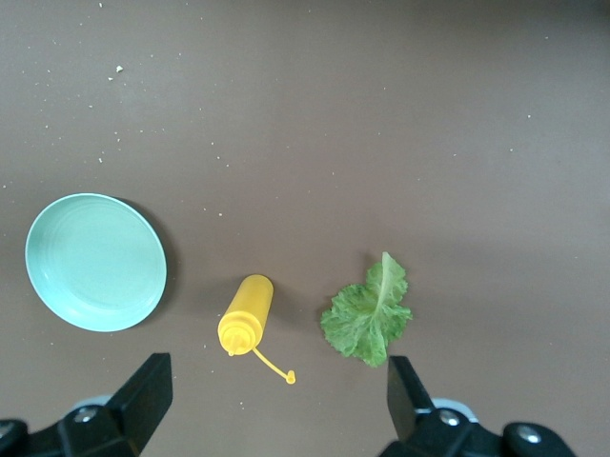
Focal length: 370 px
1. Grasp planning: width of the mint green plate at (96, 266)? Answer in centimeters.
19.7 cm.
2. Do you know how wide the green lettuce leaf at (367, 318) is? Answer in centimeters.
13.9 cm.
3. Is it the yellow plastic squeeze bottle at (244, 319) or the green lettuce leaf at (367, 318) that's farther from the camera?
The green lettuce leaf.
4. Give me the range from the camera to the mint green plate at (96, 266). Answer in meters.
0.524 m.
